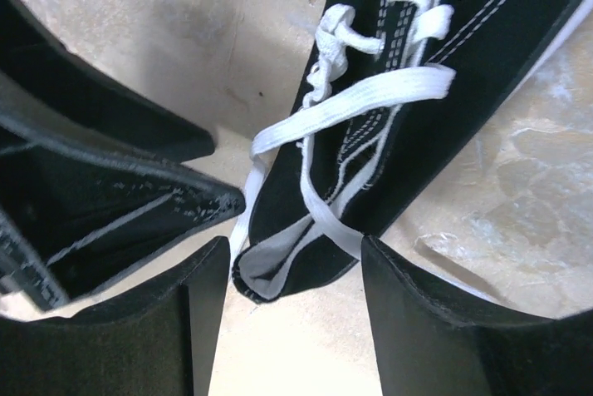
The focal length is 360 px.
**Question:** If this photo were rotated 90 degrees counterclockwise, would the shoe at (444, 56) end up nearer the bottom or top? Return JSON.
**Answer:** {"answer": "top"}

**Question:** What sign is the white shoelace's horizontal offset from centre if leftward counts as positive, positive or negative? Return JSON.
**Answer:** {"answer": "negative"}

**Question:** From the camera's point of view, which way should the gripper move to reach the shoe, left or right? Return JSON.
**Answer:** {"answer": "right"}

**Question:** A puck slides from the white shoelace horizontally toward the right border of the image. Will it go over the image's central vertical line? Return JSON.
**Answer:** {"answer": "no"}

